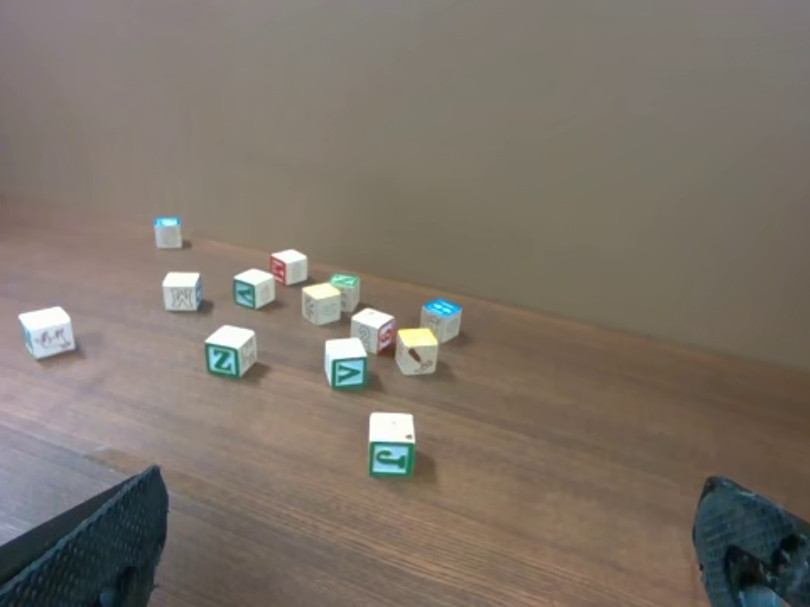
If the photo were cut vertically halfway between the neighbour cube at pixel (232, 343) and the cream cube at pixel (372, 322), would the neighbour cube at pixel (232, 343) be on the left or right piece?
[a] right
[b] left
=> b
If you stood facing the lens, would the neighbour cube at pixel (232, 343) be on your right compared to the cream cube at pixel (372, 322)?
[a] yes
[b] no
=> a
